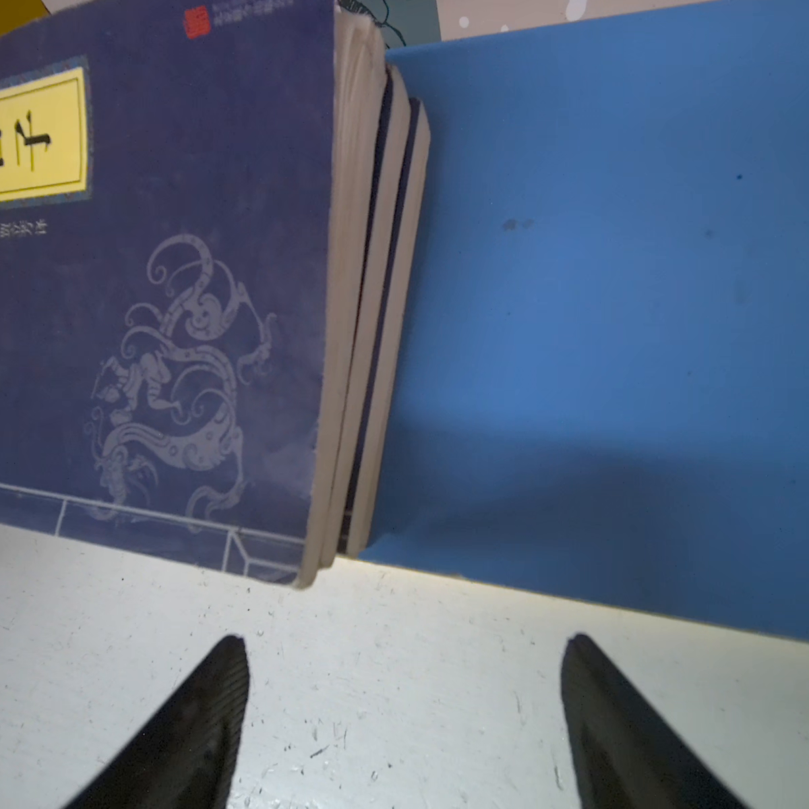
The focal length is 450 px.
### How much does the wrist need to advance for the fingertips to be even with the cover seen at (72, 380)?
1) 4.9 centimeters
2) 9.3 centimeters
1

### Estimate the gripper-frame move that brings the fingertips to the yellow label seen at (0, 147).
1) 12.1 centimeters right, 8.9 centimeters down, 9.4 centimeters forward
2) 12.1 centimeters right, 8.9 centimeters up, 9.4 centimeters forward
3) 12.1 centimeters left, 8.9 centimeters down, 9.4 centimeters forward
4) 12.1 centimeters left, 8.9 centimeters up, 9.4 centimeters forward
4

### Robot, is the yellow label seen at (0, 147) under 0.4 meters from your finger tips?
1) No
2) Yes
2

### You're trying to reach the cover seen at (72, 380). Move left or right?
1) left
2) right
1

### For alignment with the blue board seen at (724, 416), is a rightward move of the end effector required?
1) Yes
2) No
1

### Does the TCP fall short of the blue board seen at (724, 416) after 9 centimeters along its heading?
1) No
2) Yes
1

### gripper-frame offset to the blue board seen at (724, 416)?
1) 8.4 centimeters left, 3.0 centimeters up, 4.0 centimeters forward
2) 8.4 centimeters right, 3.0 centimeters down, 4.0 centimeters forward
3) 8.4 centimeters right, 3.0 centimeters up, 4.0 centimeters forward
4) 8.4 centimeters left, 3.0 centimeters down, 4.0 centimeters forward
3

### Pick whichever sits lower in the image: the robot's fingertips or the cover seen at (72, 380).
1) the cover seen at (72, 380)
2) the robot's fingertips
2

